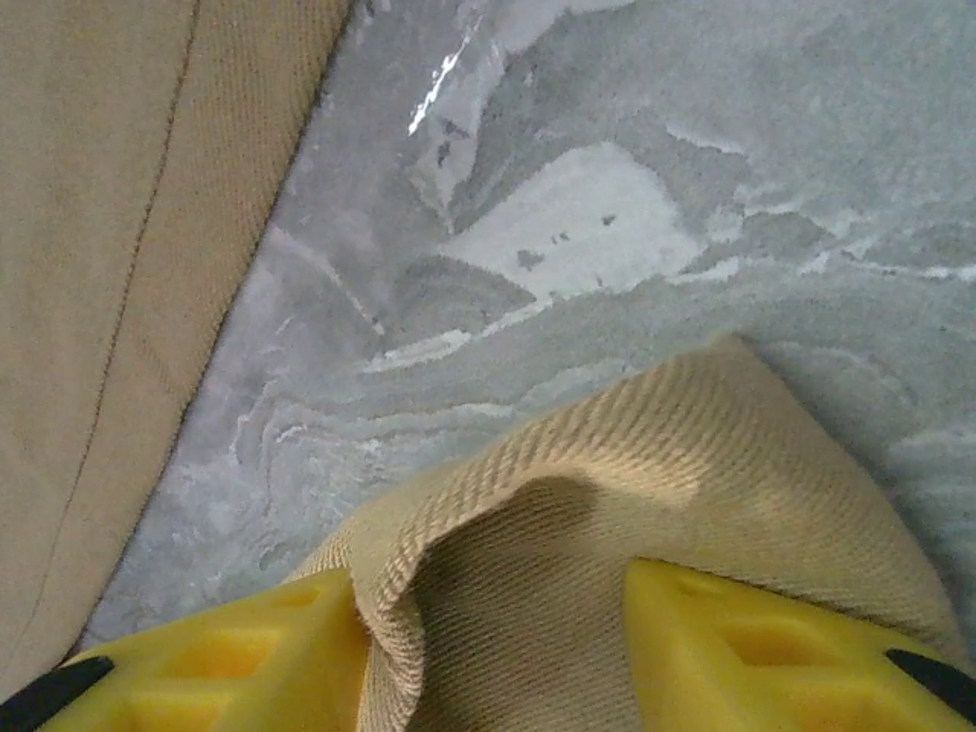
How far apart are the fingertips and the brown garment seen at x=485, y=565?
0.005 metres.
